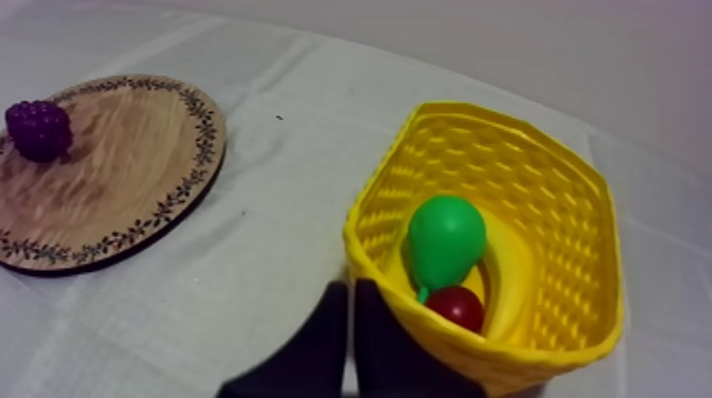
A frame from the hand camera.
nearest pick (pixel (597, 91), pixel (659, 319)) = pixel (659, 319)
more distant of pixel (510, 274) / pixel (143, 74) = pixel (143, 74)
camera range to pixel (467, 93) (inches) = 22.3
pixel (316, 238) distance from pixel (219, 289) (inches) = 3.6
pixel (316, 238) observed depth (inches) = 13.3
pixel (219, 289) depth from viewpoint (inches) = 11.3
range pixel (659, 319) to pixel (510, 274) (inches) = 7.5
